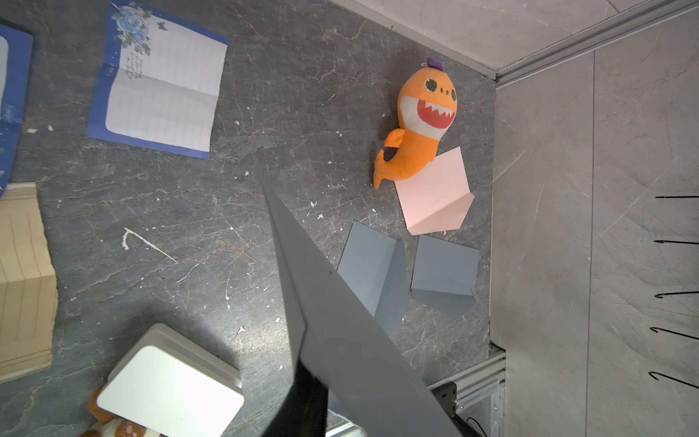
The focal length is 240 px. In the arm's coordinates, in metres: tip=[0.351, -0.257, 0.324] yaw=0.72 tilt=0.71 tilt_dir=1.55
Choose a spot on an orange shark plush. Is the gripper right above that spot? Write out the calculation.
Orange shark plush: pixel (428, 94)
Going straight down, the gripper lands at: (245, 251)
Error right in the image: about 0.283 m
Error up in the image: about 0.247 m
Image right, in the arm's axes = (cos(yaw), sin(yaw)) = (cos(0.72), sin(0.72)) = (0.752, 0.659)
Image up, in the arm's axes = (-sin(yaw), cos(yaw)) = (-0.659, 0.752)
Move = error right * image right + error up * image up = 0.283 * (0.752, 0.659) + 0.247 * (-0.659, 0.752) = (0.050, 0.372) m
Goal = tip + move = (0.351, -0.257) + (0.050, 0.372) = (0.401, 0.115) m
Distance to move = sqrt(0.050^2 + 0.372^2) = 0.375 m
Lined up (within 0.02 m)? 0.375 >= 0.02, so no
